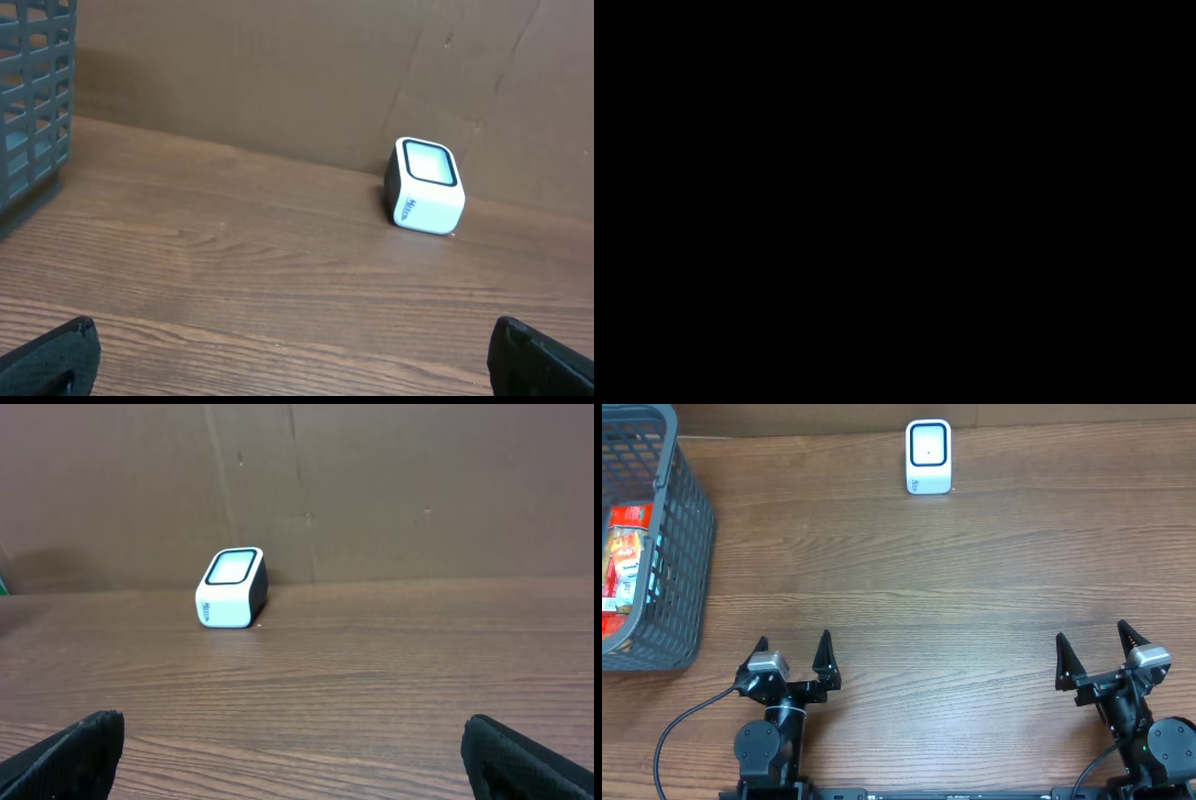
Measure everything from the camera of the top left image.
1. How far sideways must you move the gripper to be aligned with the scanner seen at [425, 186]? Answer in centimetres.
right by 17.7
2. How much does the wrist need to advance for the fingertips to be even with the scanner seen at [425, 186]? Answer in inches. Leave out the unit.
14.6
